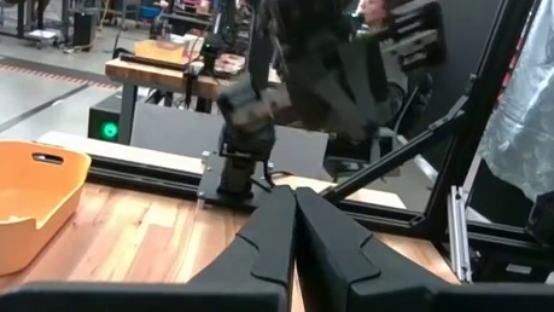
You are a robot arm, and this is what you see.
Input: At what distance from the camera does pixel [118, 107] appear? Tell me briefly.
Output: Measured from the camera, pixel [118, 107] is 2.05 m away.
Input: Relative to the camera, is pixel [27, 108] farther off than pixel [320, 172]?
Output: Yep.
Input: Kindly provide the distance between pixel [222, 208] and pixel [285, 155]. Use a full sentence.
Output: In the real scene, pixel [222, 208] and pixel [285, 155] are separated by 0.95 m, point to point.
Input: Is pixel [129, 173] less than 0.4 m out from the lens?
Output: Nope.
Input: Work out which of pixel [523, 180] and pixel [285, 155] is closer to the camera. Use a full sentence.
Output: In this photo, of pixel [523, 180] and pixel [285, 155], the one closer to the camera is pixel [285, 155].
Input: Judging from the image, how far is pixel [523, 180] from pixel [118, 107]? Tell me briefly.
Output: Straight-line distance, pixel [523, 180] to pixel [118, 107]: 2.35 m.
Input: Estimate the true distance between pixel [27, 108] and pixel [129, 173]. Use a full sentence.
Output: Pixel [129, 173] lies at a distance from pixel [27, 108] of about 2.98 m.
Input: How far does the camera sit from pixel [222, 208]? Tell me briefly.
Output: The range from the camera to pixel [222, 208] is 0.66 m.
